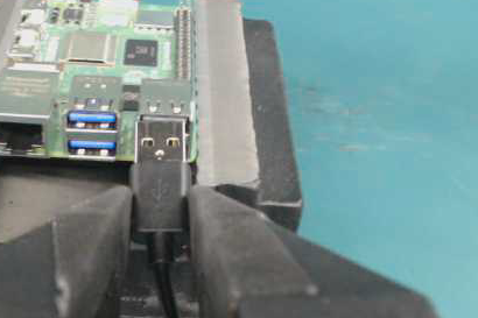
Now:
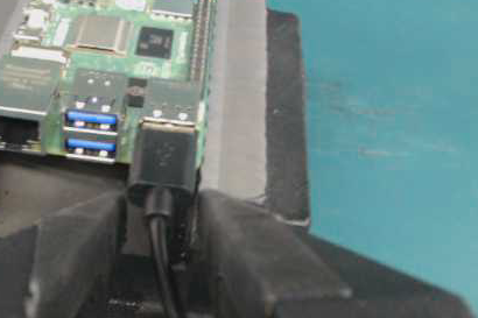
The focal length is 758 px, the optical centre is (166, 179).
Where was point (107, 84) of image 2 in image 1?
[104, 87]
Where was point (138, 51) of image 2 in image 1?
[126, 61]
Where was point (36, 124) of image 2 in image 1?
[40, 128]
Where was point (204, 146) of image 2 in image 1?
[197, 140]
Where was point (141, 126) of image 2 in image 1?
[140, 121]
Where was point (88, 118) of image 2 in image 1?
[88, 118]
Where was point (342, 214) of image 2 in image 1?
[329, 206]
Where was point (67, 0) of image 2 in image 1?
[54, 20]
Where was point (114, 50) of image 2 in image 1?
[104, 62]
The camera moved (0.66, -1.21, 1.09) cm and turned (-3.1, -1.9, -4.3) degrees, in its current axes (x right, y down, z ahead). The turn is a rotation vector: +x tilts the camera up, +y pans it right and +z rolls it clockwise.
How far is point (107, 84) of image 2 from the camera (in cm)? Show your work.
Match in image 1: (104, 87)
Lens distortion: small
Without the rotation = (104, 87) rotated by (3.1, 1.9, 4.3) degrees = (137, 42)
Shift in y = 42 - 84 = -42 px
Pixels from centre = 42 - 179 = -137 px
Depth = (focal length * move down - pixels from centre * move ahead) / shift = (758 * (-1.21) - (-137) * 1.09) / (-42) = (-917.18 - (-149.33)) / (-42) = -767.85 / (-42) = 18.3 cm
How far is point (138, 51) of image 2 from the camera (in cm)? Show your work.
Match in image 1: (126, 61)
Lens distortion: small
Without the rotation = (126, 61) rotated by (3.1, 1.9, 4.3) degrees = (161, 17)
Shift in y = 17 - 51 = -34 px
Pixels from centre = 17 - 179 = -162 px
Depth = (focal length * move down - pixels from centre * move ahead) / shift = (758 * (-1.21) - (-162) * 1.09) / (-34) = (-917.18 - (-176.58)) / (-34) = -740.6 / (-34) = 21.8 cm
